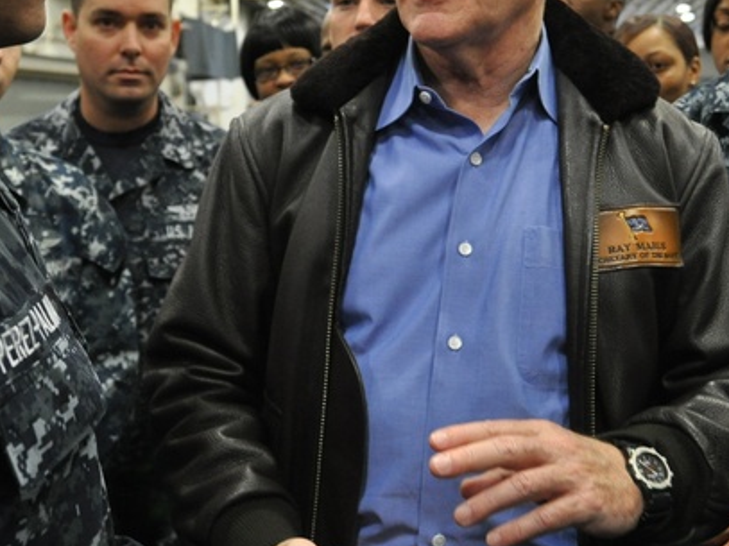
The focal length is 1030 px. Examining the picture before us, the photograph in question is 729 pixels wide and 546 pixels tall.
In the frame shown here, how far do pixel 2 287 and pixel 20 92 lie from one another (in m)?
12.2

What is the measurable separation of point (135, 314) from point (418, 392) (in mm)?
1784

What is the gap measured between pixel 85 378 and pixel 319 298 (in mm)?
672

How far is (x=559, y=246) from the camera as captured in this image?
166 cm

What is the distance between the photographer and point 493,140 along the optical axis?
1.75 meters

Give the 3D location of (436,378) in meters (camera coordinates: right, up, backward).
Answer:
(0.11, -0.16, -1.63)

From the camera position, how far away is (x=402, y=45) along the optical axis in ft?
6.09

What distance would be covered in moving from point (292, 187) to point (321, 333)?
10.4 inches

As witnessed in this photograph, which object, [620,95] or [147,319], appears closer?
[620,95]

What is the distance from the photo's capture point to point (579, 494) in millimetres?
1366

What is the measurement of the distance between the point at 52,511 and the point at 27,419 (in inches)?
4.2

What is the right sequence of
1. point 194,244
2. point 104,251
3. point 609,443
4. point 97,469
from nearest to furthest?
point 97,469
point 609,443
point 194,244
point 104,251

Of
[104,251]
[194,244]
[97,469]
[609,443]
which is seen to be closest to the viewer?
[97,469]

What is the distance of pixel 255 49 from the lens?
4.73 meters

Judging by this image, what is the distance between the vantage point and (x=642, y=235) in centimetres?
164

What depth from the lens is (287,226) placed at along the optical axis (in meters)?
1.75

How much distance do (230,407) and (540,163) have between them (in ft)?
2.13

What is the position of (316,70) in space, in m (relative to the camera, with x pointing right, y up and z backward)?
(-0.08, 0.36, -1.79)

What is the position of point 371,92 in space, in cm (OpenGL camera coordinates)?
(1, 32, -180)

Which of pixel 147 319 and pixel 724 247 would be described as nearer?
pixel 724 247

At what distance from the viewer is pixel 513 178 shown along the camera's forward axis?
1719 mm

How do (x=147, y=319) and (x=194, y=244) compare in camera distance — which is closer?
(x=194, y=244)

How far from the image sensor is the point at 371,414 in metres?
1.65
